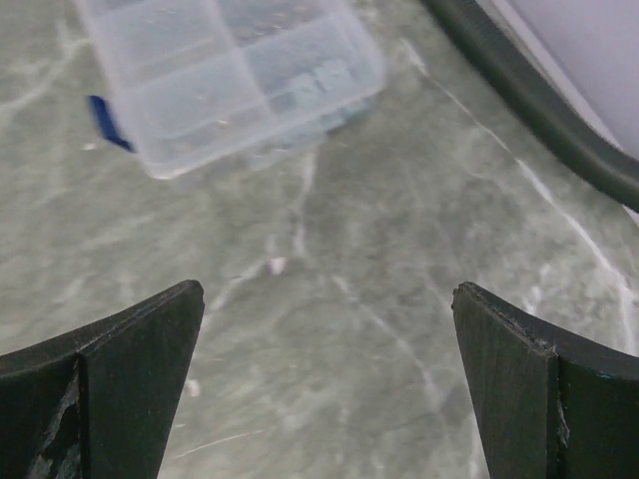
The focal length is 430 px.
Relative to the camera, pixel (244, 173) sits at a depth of 0.25 meters.
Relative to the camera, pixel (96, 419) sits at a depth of 0.09 meters.
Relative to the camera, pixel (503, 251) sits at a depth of 0.24 meters.
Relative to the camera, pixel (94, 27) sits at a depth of 0.24 meters.
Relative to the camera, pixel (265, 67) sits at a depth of 0.23 meters.
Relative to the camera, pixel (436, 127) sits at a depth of 0.26 meters.
